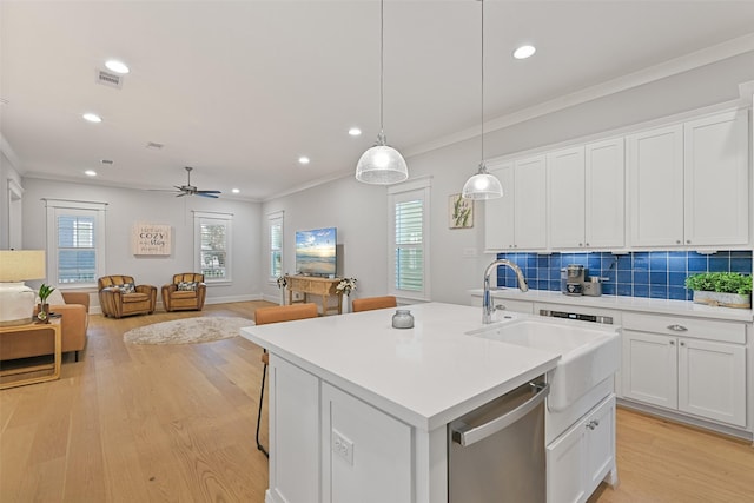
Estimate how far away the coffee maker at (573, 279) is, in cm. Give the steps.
Edge pixels: (573, 263), (573, 295)
Physical size ≈ 28.6 cm
Size in the image = 295 - 263 = 32 px
Focal length ≈ 350 px
Depth = focal length * physical size / size in the image = 350 * 28.6 / 32 = 312.8 cm
